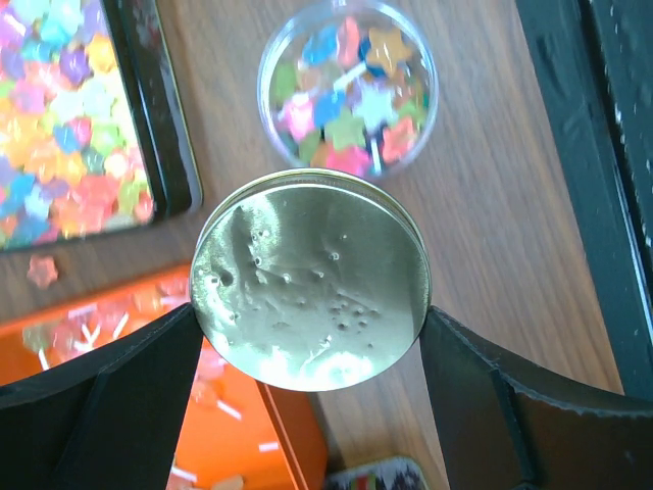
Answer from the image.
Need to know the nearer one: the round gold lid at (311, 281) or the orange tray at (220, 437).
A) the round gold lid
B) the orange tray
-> A
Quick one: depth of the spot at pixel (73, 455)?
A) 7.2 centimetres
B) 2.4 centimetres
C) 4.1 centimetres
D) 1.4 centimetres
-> A
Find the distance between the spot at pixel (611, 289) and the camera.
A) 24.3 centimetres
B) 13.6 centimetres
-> A
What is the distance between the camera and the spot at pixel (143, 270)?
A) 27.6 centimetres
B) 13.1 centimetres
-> A
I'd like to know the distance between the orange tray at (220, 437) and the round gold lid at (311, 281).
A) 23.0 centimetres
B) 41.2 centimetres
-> A
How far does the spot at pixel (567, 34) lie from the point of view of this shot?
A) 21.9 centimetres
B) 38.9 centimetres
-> A
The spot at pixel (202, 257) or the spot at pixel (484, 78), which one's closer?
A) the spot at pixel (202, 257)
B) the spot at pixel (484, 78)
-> A
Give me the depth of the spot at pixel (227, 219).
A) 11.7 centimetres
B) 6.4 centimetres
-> A
